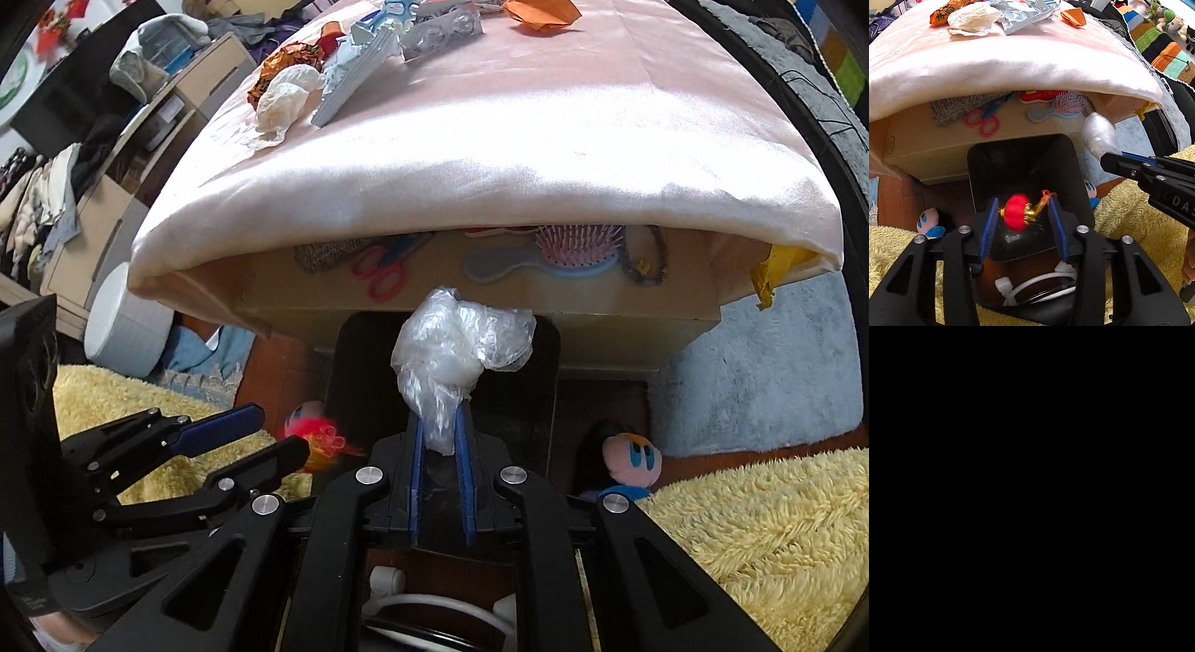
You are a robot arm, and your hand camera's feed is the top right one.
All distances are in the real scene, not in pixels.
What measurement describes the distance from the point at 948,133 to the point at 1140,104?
351 millimetres

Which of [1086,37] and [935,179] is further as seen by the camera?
[935,179]

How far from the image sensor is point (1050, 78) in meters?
0.128

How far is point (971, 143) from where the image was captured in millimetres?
238

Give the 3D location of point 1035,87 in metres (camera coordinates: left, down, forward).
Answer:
(-0.004, -0.069, 0.131)

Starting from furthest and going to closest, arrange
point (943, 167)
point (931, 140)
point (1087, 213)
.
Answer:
1. point (943, 167)
2. point (1087, 213)
3. point (931, 140)

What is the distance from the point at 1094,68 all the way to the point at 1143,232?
0.242 meters

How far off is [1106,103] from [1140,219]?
0.941ft

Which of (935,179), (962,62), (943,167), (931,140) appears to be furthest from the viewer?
(935,179)

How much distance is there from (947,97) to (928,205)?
0.405 meters

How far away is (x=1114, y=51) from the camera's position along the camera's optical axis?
175 millimetres

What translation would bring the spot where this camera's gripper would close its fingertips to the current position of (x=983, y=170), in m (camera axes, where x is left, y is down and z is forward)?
(0.070, -0.022, 0.101)

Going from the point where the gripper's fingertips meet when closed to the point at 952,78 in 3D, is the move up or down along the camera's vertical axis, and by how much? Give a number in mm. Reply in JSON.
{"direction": "up", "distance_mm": 103}

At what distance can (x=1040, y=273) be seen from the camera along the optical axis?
38.5cm

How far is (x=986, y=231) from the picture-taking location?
3.09 inches

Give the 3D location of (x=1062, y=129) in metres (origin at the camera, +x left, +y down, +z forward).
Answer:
(-0.059, -0.064, 0.289)

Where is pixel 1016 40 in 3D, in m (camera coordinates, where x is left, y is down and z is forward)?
(0.014, -0.122, 0.117)

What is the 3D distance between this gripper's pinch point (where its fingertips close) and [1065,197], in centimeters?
14.6

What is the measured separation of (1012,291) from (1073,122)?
1.441ft

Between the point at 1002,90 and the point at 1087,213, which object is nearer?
the point at 1002,90

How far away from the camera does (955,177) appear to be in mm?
396

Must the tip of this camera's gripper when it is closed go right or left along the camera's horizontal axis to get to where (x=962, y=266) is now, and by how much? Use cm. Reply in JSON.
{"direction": "left", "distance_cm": 2.2}

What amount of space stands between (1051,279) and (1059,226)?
1.417 feet

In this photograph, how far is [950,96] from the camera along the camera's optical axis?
0.113 metres

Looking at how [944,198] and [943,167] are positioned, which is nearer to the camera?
[943,167]

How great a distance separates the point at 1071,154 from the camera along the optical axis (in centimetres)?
28.0

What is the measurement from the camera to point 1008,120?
26.4cm
